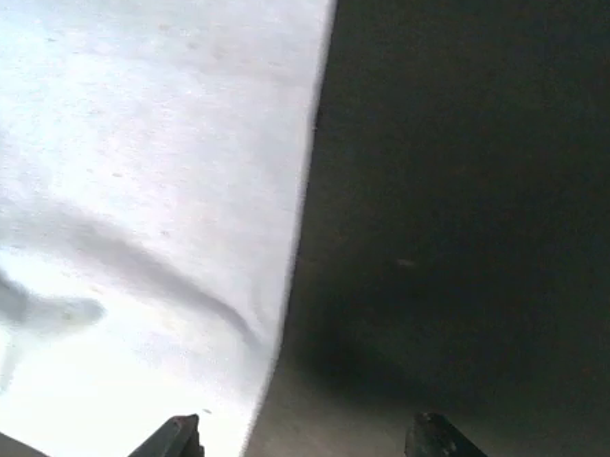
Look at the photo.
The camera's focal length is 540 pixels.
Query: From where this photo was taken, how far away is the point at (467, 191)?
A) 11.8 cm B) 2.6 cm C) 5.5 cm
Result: A)
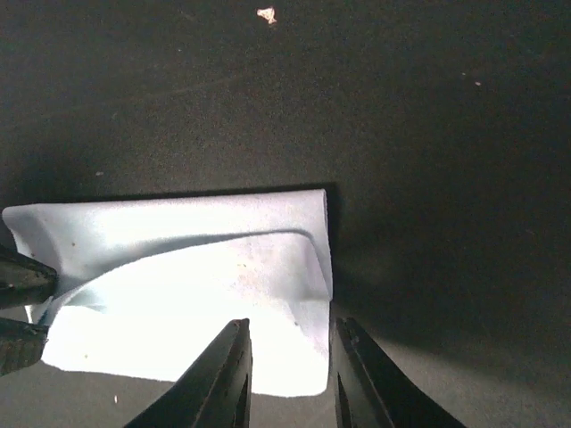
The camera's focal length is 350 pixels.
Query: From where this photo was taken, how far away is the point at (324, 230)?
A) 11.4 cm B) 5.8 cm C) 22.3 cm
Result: A)
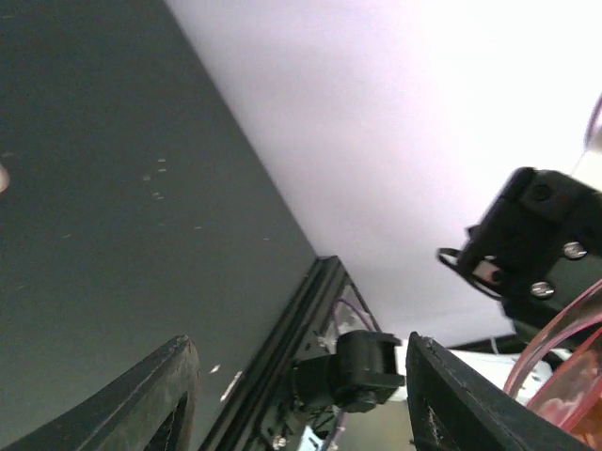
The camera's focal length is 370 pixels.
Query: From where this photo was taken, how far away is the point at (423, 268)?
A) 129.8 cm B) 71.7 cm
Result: B)
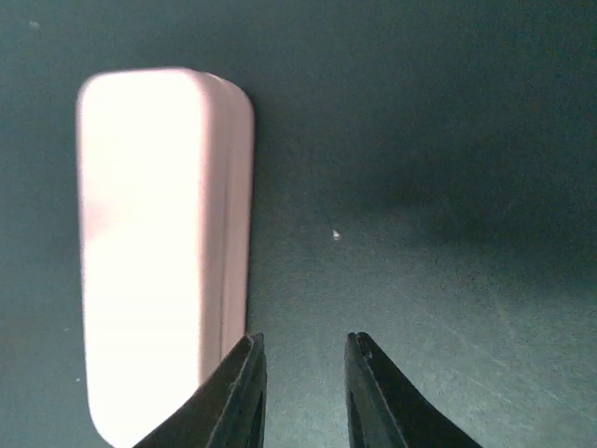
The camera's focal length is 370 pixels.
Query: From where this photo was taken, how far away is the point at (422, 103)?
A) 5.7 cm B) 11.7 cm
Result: B)
